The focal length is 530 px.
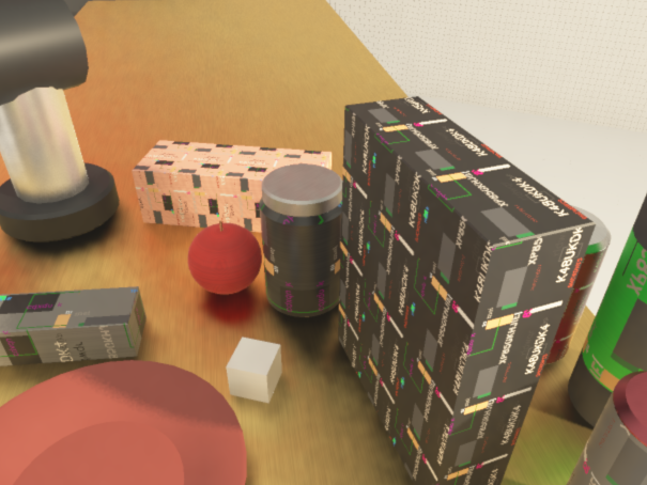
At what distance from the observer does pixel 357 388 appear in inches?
16.39

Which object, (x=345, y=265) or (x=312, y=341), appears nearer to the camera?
(x=345, y=265)

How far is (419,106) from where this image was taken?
33.7 cm

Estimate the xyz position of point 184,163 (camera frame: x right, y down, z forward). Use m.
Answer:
(-0.152, -0.086, 0.580)

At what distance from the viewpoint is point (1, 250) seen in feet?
1.85

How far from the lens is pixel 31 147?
538 millimetres

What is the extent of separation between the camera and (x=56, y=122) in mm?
543

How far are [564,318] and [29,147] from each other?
0.52 meters

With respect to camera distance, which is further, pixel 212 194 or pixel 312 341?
pixel 212 194

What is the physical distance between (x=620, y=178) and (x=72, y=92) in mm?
2306

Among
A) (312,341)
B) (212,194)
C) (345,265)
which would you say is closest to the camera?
(345,265)

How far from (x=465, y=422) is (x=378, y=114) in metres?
0.19

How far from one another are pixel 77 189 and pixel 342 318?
13.75 inches

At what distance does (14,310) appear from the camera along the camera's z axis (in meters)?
0.43

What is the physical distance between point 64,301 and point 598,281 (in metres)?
1.78

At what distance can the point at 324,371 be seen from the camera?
1.412 feet

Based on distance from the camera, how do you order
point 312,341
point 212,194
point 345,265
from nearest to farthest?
point 345,265, point 312,341, point 212,194

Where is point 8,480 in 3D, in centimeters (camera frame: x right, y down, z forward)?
(-20.6, 15.6, 34.8)

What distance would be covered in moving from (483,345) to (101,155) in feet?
2.14

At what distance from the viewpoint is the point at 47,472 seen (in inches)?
13.93

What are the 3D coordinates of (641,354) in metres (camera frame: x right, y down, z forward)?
(0.204, 0.072, 0.336)

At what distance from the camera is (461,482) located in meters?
0.33
